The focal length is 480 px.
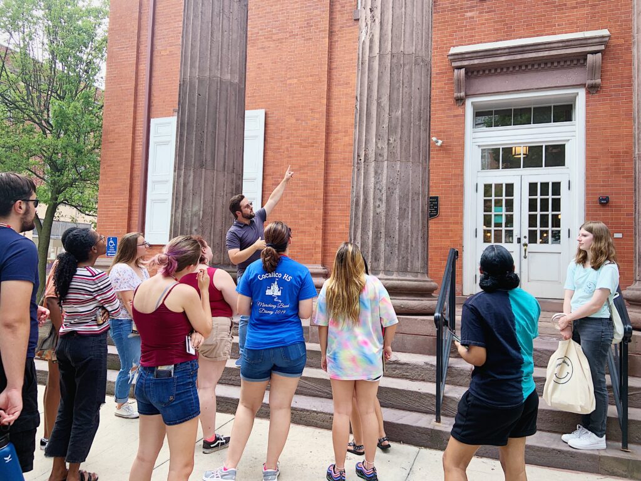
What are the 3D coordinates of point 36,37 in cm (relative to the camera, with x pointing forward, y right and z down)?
(1525, -901, -643)

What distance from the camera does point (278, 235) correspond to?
3402 millimetres

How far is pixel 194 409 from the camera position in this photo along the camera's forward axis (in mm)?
2674

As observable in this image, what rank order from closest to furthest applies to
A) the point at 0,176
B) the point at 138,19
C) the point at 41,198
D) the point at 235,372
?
the point at 0,176
the point at 235,372
the point at 138,19
the point at 41,198

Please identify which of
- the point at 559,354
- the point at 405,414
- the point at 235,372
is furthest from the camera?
the point at 235,372

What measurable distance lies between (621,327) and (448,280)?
1.41 meters

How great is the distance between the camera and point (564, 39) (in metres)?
8.33

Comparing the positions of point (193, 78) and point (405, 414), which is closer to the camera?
point (405, 414)

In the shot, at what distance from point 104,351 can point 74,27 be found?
15239 mm

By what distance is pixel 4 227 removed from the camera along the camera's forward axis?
2201 mm

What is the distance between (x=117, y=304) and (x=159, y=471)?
4.30 ft

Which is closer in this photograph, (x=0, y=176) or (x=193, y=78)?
(x=0, y=176)

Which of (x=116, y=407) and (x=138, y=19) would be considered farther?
(x=138, y=19)

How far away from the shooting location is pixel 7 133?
14.4 m

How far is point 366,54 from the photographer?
5637mm

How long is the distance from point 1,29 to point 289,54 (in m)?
10.6

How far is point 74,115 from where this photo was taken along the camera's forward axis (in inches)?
567

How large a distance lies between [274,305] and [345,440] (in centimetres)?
106

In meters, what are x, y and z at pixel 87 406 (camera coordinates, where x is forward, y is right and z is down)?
(3.29, -1.60, 1.13)

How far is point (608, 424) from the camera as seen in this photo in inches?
150

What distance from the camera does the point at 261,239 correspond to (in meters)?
4.61

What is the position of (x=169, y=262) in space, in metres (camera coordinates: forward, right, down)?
(2.78, -0.87, 0.13)

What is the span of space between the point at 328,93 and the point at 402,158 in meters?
5.37
